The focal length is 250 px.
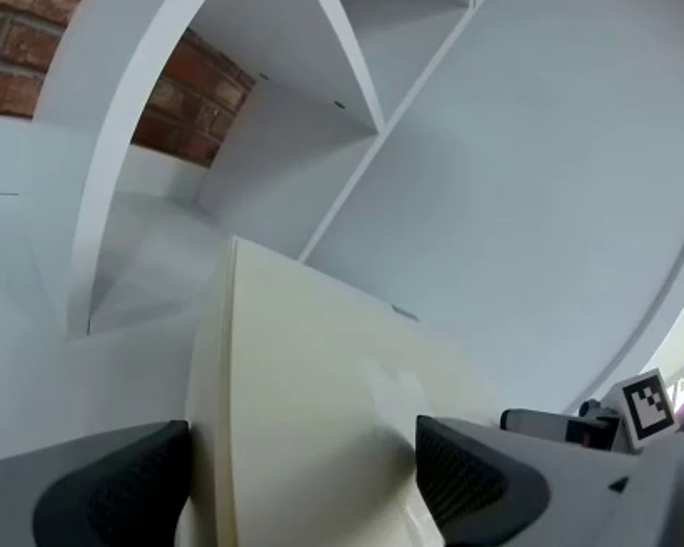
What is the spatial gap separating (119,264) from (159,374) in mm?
103

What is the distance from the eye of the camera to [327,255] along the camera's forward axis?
27.11 inches

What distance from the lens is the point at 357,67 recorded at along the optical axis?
17.9 centimetres

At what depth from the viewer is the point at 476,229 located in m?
0.587

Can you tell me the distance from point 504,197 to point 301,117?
19.88 inches

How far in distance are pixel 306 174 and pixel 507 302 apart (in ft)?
1.830

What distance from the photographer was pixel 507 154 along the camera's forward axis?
0.547m

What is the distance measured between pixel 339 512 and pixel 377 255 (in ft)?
2.003

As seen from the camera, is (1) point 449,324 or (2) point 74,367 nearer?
(2) point 74,367

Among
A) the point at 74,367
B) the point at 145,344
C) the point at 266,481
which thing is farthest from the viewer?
the point at 145,344

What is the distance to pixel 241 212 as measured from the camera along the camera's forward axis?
0.360 meters

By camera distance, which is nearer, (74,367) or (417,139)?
(74,367)

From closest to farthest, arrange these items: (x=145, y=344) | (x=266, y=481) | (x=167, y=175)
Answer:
1. (x=266, y=481)
2. (x=145, y=344)
3. (x=167, y=175)

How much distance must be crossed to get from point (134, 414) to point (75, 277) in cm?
8.3

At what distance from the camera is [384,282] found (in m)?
0.656

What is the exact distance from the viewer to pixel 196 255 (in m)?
0.251

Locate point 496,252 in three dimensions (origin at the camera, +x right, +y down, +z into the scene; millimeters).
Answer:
(374, -54, 579)

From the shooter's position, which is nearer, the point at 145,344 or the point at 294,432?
the point at 294,432

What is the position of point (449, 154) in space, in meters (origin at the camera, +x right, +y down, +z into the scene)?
(0.268, -0.293, 0.586)

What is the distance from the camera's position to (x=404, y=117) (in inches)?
23.81

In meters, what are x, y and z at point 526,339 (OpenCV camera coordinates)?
(0.472, 0.156, 0.569)

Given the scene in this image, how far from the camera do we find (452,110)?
0.571 meters
